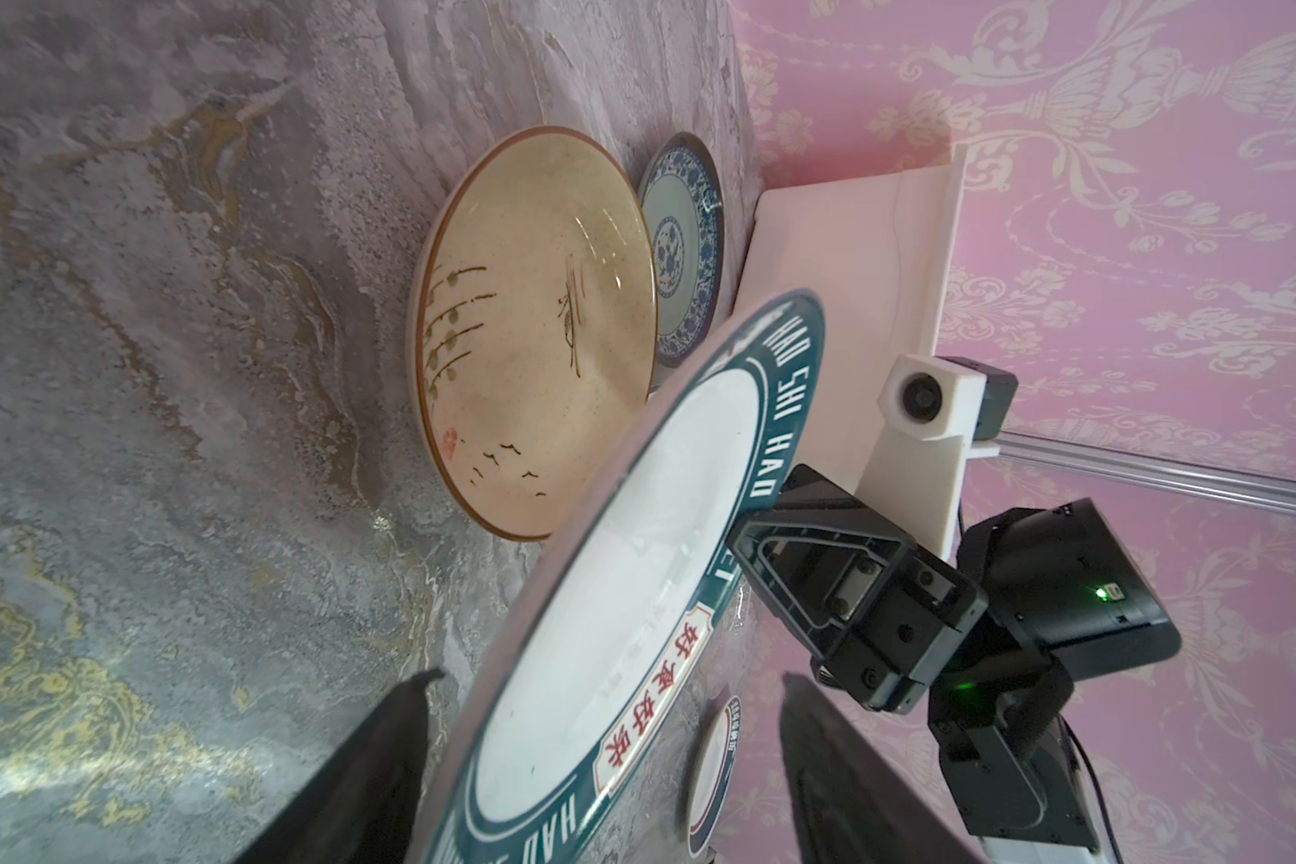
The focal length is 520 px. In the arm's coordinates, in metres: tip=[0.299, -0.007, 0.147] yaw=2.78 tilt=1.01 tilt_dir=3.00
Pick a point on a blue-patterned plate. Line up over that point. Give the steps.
Blue-patterned plate: pixel (680, 193)
Going straight down, the gripper lands at: (237, 514)
Offset right in the image ≈ 0.312 m
Offset up in the image ≈ 0.115 m
Image right, in the arm's axes = (cos(yaw), sin(yaw)) = (cos(2.78), sin(2.78)) = (-0.935, 0.354)
Image up, in the arm's axes = (-sin(yaw), cos(yaw)) = (-0.354, -0.935)
Move = offset right * image right + offset up * image up = 0.312 * (-0.935, 0.354) + 0.115 * (-0.354, -0.935) = (-0.332, 0.003) m
New position = tip + move = (0.299, -0.007) + (-0.332, 0.003) = (-0.033, -0.004) m
Distance to move = sqrt((-0.332)^2 + 0.003^2) = 0.332 m
Lined up before the move (within 0.02 m)? 0.332 >= 0.02, so no
